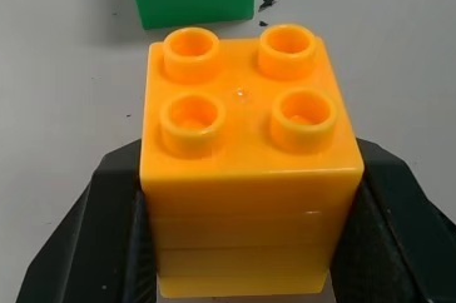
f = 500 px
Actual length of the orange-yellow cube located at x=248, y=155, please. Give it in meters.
0.048 meters
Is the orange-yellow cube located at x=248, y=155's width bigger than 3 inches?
Nope
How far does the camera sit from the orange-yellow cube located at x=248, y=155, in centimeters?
7.0 centimeters
